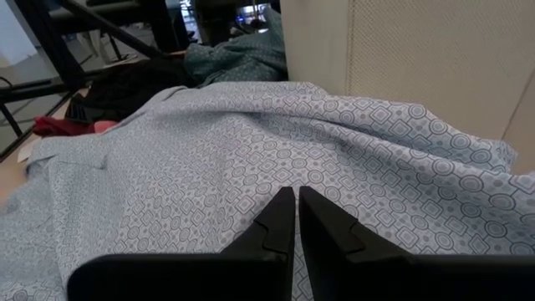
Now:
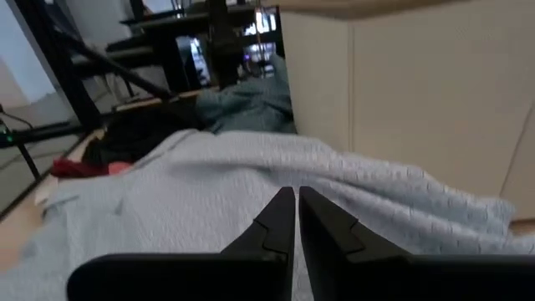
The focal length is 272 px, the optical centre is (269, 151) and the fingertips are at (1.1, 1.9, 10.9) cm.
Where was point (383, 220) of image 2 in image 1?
[380, 162]
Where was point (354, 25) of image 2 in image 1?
out of view
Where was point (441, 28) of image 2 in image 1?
out of view
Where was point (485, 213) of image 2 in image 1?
[489, 153]
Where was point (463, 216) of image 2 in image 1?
[466, 155]
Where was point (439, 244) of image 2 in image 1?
[439, 184]
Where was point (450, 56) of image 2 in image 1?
out of view
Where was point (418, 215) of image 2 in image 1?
[418, 155]
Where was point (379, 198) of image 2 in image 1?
[376, 139]
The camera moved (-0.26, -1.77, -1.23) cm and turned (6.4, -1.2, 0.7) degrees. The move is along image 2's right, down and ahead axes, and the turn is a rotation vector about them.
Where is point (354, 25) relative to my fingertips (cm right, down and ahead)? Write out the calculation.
Match in image 1: out of view, so can't triangulate
Estimated depth ≈ 17.5 cm
Right of the camera ≈ 5.6 cm
Down from the camera ≈ -8.2 cm
Offset = (right, down, depth) − fingertips = (5.6, -8.2, 17.5) − (1.1, 1.9, 10.9) = (4.5, -10.1, 6.6) cm
Between the fingers? no
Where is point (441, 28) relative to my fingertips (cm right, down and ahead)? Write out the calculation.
Match in image 1: out of view, so can't triangulate
Estimated depth ≈ 17.7 cm
Right of the camera ≈ 11.4 cm
Down from the camera ≈ -8.1 cm
Offset = (right, down, depth) − fingertips = (11.4, -8.1, 17.7) − (1.1, 1.9, 10.9) = (10.3, -10.0, 6.8) cm
Between the fingers? no
